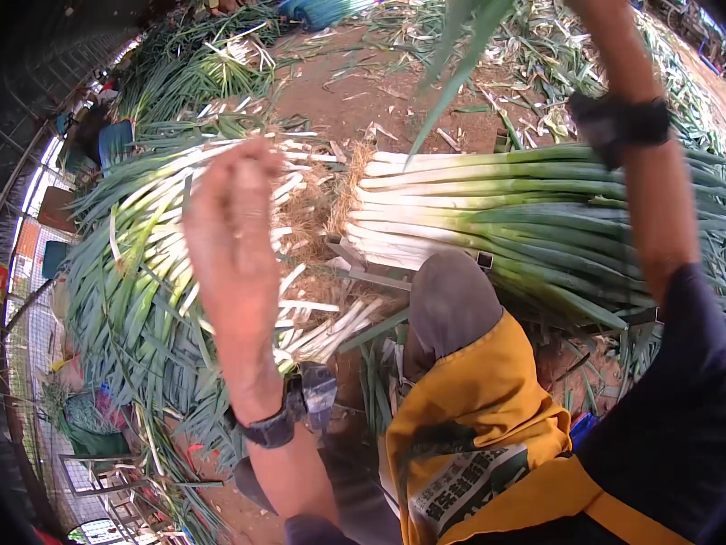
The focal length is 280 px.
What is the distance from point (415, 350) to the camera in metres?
0.72

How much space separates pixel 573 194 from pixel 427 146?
0.72 m

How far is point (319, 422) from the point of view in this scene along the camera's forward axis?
0.23m

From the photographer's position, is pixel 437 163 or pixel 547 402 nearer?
pixel 547 402

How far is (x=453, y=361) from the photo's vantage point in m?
0.38

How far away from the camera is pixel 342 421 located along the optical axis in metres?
0.82

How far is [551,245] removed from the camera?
0.37 m

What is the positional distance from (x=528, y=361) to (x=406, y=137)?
37.36 inches

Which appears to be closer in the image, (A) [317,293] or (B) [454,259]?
(B) [454,259]

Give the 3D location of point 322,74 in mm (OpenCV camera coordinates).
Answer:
(-237, -1102, 1264)

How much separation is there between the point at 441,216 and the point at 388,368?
19.73 inches

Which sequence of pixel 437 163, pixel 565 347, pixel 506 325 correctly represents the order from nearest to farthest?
1. pixel 506 325
2. pixel 437 163
3. pixel 565 347

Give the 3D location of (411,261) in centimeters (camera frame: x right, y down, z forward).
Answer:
(10.6, -2.5, 60.1)

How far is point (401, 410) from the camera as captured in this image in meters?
0.50

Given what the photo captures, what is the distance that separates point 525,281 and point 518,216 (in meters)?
0.12

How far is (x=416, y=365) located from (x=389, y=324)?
0.17 meters

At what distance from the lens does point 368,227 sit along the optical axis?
1.894 feet

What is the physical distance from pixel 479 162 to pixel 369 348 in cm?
61.4

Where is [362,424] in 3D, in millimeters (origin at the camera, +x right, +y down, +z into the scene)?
(-6, 496, 819)

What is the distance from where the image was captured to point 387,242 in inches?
22.83

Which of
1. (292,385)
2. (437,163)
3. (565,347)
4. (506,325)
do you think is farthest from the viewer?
(565,347)

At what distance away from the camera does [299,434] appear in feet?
0.78
